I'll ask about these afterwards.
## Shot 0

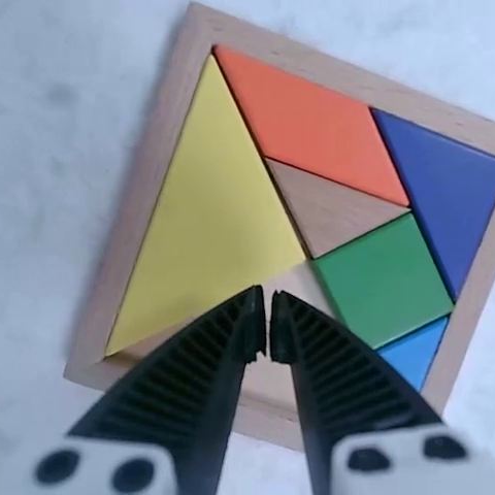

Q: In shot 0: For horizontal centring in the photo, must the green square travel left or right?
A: left
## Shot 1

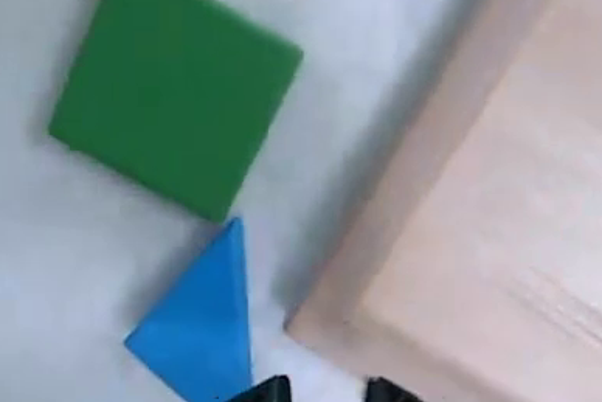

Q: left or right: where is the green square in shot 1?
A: left
